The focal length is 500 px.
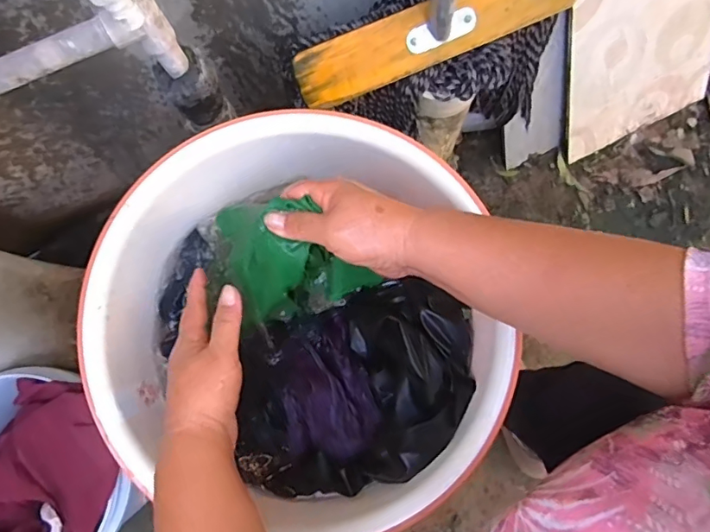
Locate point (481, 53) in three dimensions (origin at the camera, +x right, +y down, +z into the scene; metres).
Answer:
(0.161, -0.270, 0.634)

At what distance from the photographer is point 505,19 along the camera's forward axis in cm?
62.2

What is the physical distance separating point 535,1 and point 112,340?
615 millimetres

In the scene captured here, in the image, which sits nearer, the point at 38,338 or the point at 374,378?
the point at 374,378

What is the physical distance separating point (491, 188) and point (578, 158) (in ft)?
0.555

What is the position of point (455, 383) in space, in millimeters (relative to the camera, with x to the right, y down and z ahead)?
(90, 104, 444)

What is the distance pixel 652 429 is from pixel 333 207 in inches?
9.53

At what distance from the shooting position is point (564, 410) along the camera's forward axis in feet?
2.139

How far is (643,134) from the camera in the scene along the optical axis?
36.60 inches

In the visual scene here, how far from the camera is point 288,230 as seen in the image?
1.211 feet

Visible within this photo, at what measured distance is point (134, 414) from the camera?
1.458 ft

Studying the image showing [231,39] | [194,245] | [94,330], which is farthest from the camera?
[231,39]

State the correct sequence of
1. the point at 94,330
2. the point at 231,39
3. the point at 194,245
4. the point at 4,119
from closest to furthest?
1. the point at 94,330
2. the point at 194,245
3. the point at 4,119
4. the point at 231,39

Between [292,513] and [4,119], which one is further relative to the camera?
[4,119]

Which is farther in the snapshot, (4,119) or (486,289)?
(4,119)

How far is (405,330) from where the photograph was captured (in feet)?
1.386

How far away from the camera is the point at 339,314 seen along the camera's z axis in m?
0.464

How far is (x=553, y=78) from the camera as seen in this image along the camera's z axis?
82.6 centimetres

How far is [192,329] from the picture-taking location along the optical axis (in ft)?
1.320

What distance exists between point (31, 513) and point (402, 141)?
2.144 feet

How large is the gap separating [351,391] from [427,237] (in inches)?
6.88

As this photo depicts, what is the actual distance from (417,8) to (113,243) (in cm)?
43.5

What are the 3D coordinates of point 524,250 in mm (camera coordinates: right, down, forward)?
(107, -10, 315)
